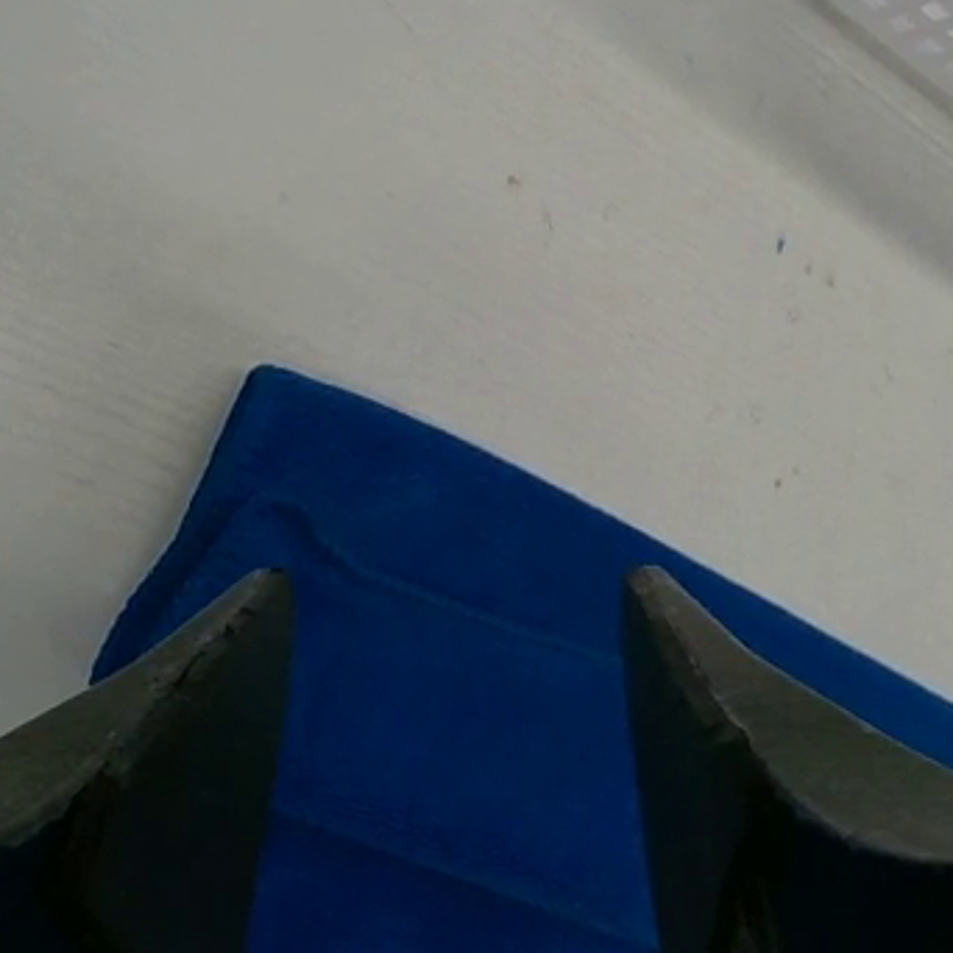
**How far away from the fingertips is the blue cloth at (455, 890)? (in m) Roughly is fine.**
roughly 0.11 meters

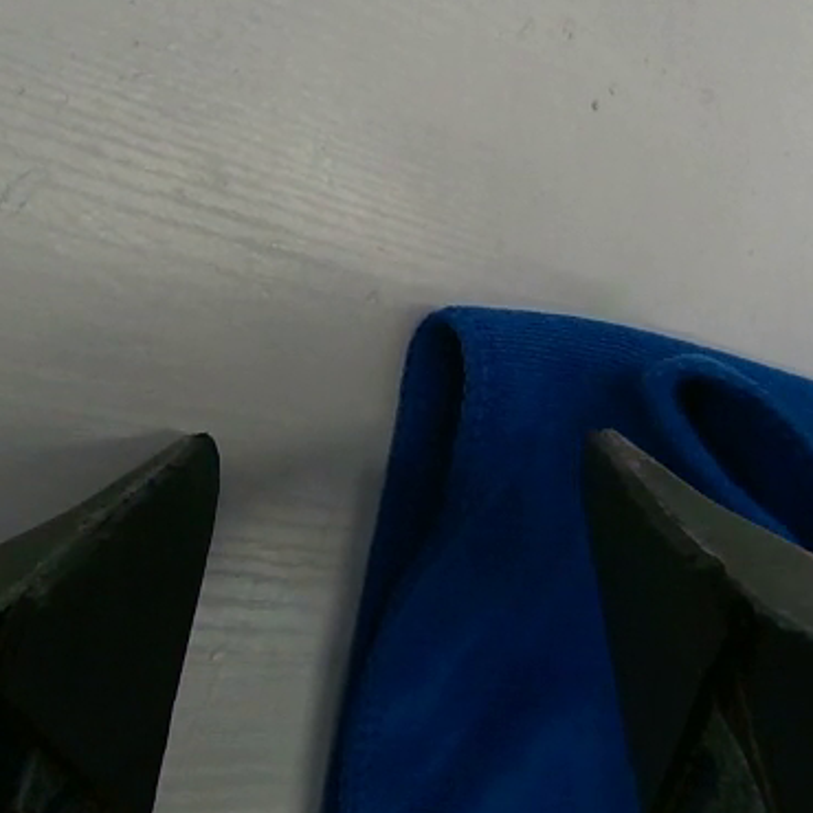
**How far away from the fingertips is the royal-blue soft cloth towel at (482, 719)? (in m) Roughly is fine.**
roughly 0.08 meters

